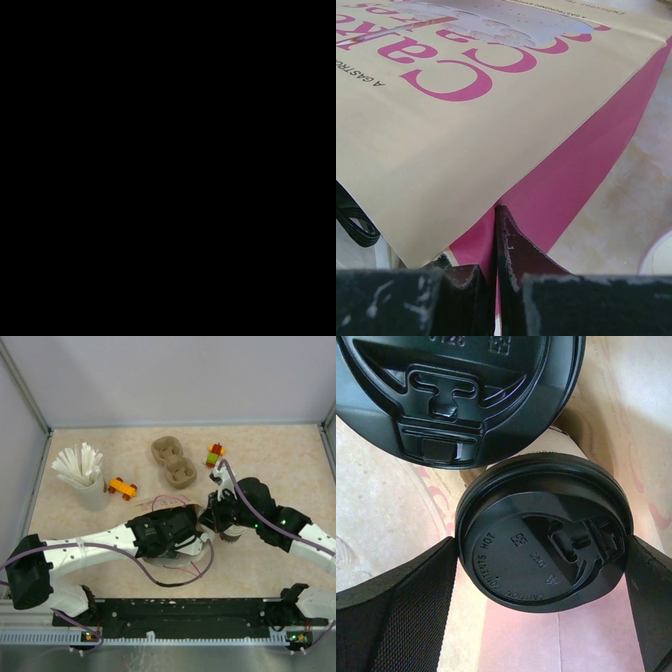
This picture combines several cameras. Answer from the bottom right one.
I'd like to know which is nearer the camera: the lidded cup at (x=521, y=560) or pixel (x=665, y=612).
Pixel (x=665, y=612), by the look of it.
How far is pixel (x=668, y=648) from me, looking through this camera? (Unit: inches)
Somewhere near 3.5 inches.
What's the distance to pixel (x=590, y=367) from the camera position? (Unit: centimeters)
20.1 centimeters, roughly.
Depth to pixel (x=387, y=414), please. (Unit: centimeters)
About 10.7 centimeters.
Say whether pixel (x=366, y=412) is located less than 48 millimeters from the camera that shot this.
nope
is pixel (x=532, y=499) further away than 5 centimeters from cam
yep
